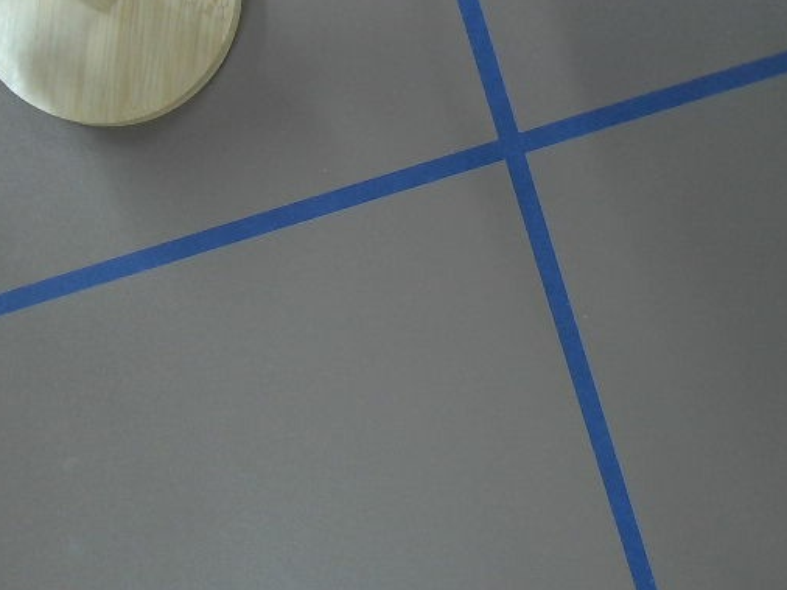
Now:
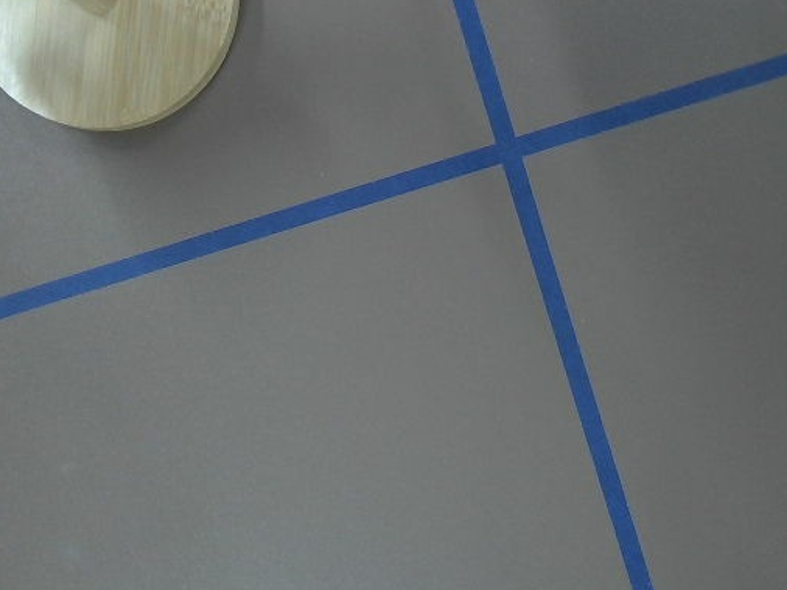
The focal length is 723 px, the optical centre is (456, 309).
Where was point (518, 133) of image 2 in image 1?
[521, 128]
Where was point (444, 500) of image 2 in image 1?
[446, 496]
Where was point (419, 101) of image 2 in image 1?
[421, 97]
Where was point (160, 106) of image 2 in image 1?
[163, 102]
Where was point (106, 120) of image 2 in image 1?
[108, 116]
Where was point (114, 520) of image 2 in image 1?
[116, 516]
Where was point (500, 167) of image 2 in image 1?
[502, 163]
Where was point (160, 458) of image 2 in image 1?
[163, 454]
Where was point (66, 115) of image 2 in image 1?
[68, 111]
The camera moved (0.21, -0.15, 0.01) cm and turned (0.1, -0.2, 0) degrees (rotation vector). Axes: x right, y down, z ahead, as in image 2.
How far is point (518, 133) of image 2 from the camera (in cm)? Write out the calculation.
Match in image 1: (521, 128)
Lens distortion: small
With the camera's turn undone = (521, 128) rotated by (-0.1, 0.2, 0) degrees = (524, 129)
Disparity in x = 524 − 518 = 6 px, too small to triangulate
Estimated depth ≈ 34.9 cm
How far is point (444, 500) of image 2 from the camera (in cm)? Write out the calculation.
Match in image 1: (446, 496)
Lens distortion: small
With the camera's turn undone = (446, 496) rotated by (-0.1, 0.2, 0) degrees = (449, 497)
Disparity in x = 449 − 444 = 5 px, too small to triangulate
Estimated depth ≈ 35.5 cm
